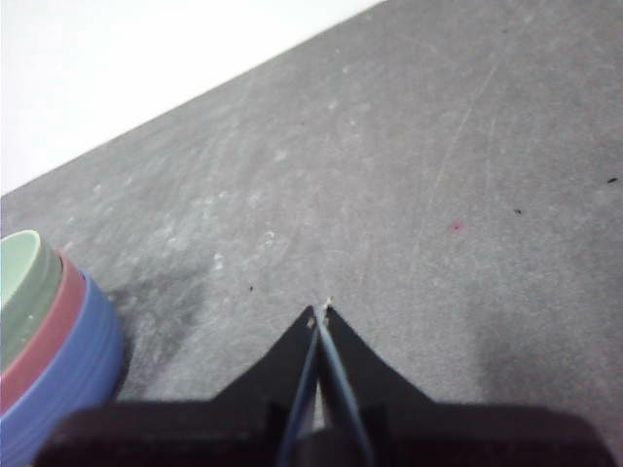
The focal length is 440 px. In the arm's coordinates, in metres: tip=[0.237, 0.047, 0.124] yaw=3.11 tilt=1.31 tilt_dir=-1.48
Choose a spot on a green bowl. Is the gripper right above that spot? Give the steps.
Green bowl: at (31, 265)
Spot straight below the gripper: below the picture
Error right in the picture ≈ -0.188 m
Error up in the picture ≈ 0.107 m
Picture right, in the arm's axes = (cos(yaw), sin(yaw)) = (cos(3.11), sin(3.11)) = (-1.000, 0.032)
Picture up, in the arm's axes = (-sin(yaw), cos(yaw)) = (-0.032, -1.000)
Move = error right * picture right + error up * picture up = -0.188 * (-1.000, 0.032) + 0.107 * (-0.032, -1.000) = (0.185, -0.113) m
Goal = tip + move = (0.237, 0.047) + (0.185, -0.113) = (0.422, -0.066) m
Distance to move = sqrt(0.185^2 + (-0.113)^2) = 0.217 m
Lined up (within 0.02 m)? 0.217 >= 0.02, so no
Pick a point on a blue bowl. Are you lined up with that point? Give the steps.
Blue bowl: at (79, 378)
Spot straight below the gripper: below the picture
Error right in the picture ≈ -0.196 m
Error up in the picture ≈ 0.073 m
Picture right, in the arm's axes = (cos(yaw), sin(yaw)) = (cos(3.11), sin(3.11)) = (-1.000, 0.032)
Picture up, in the arm's axes = (-sin(yaw), cos(yaw)) = (-0.032, -1.000)
Move = error right * picture right + error up * picture up = -0.196 * (-1.000, 0.032) + 0.073 * (-0.032, -1.000) = (0.194, -0.079) m
Goal = tip + move = (0.237, 0.047) + (0.194, -0.079) = (0.431, -0.032) m
Distance to move = sqrt(0.194^2 + (-0.079)^2) = 0.209 m
Lined up (within 0.02 m)? 0.209 >= 0.02, so no
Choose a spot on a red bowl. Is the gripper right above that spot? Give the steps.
Red bowl: at (42, 347)
Spot straight below the gripper: below the picture
Error right in the picture ≈ -0.193 m
Error up in the picture ≈ 0.073 m
Picture right, in the arm's axes = (cos(yaw), sin(yaw)) = (cos(3.11), sin(3.11)) = (-1.000, 0.032)
Picture up, in the arm's axes = (-sin(yaw), cos(yaw)) = (-0.032, -1.000)
Move = error right * picture right + error up * picture up = -0.193 * (-1.000, 0.032) + 0.073 * (-0.032, -1.000) = (0.191, -0.079) m
Goal = tip + move = (0.237, 0.047) + (0.191, -0.079) = (0.428, -0.032) m
Distance to move = sqrt(0.191^2 + (-0.079)^2) = 0.207 m
Lined up (within 0.02 m)? 0.207 >= 0.02, so no
